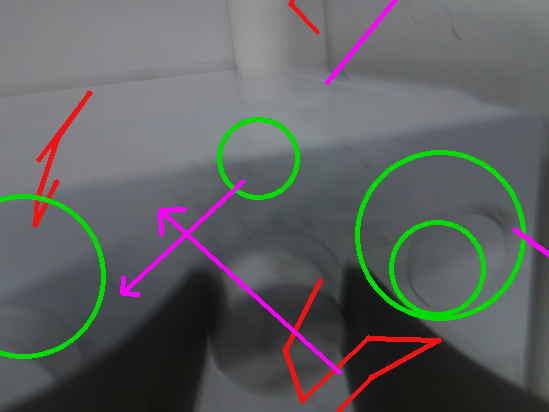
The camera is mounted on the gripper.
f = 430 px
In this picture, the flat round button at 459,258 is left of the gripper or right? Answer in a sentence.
Pretty sure it's right.
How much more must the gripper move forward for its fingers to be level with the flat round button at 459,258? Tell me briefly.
2.1cm along the approach axis.
